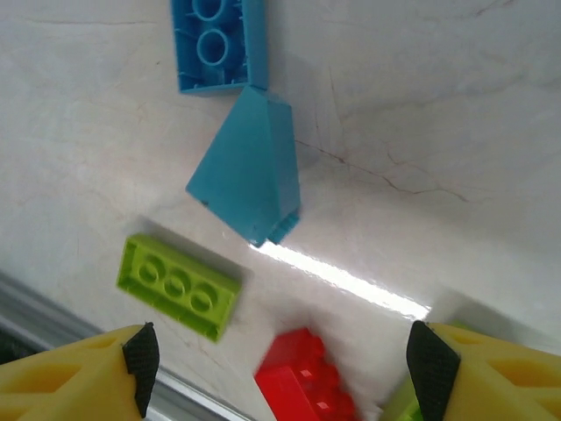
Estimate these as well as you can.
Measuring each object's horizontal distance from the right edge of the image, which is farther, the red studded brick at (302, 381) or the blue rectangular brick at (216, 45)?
the blue rectangular brick

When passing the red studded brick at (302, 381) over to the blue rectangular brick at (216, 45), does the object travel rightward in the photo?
no

